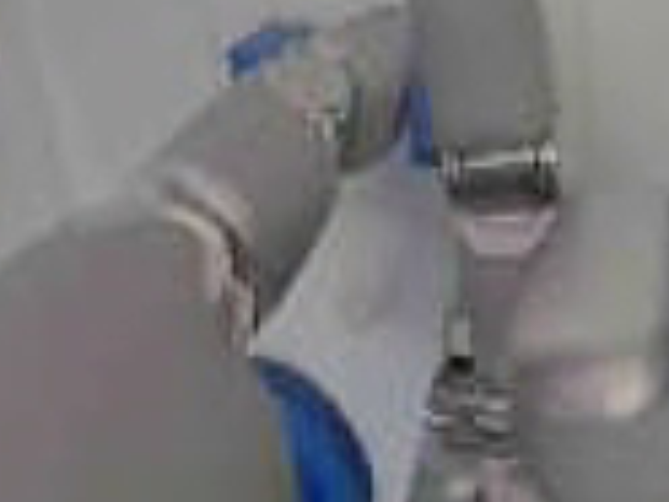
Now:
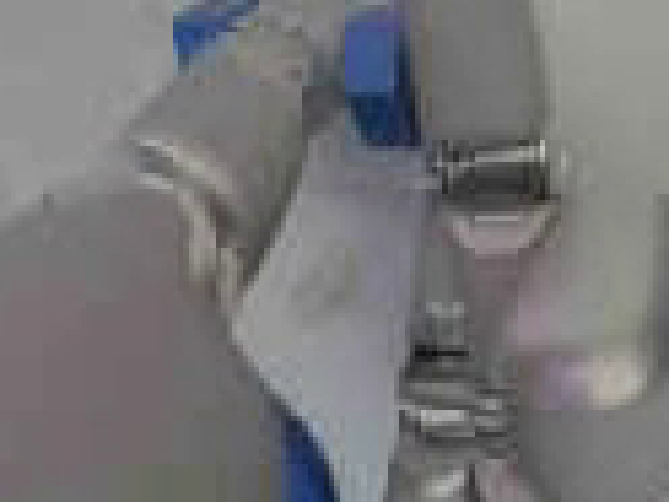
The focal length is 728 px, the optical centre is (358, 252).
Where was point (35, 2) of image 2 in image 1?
[95, 5]
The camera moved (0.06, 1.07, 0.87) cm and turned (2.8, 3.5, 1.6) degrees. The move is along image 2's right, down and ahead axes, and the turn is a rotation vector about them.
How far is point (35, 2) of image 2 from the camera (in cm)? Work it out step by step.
In image 1: (95, 5)
Lens distortion: too large to triangulate
Estimated depth ~ 18.9 cm
